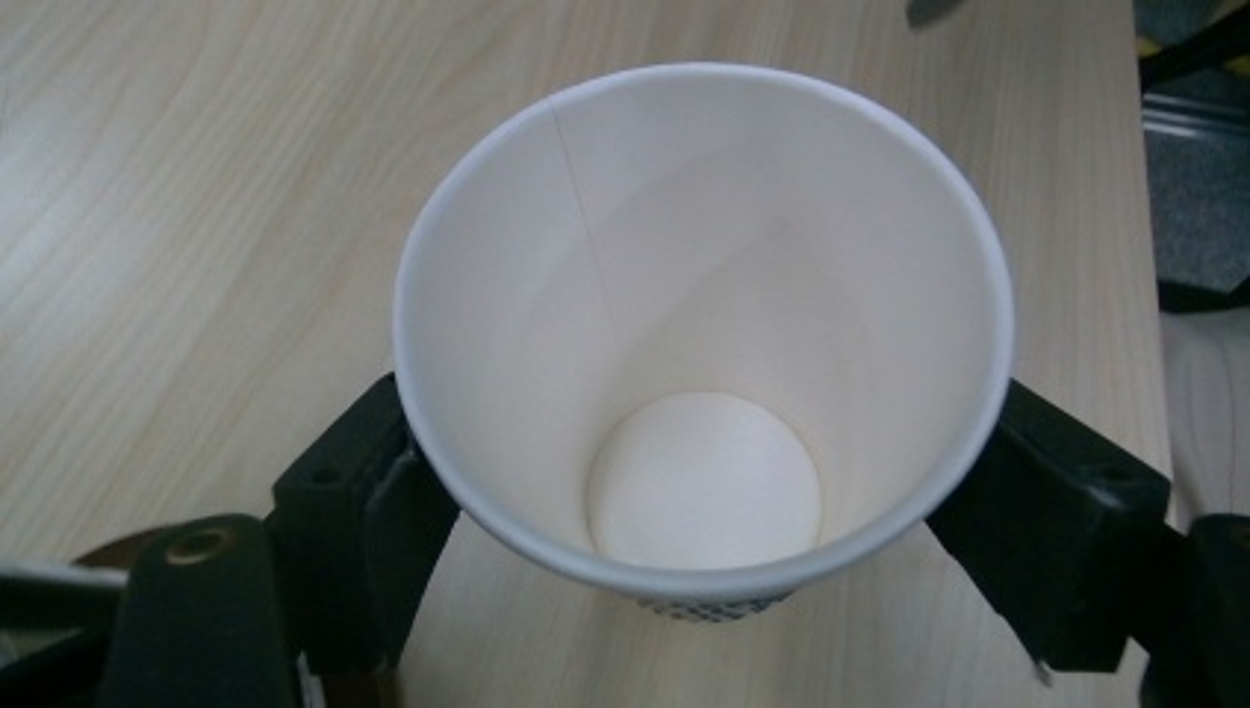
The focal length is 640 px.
Input: Tell me the width of the cup at pixel (706, 287) in the real world. I need it in millimetres. Answer in JSON.
Output: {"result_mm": 68}
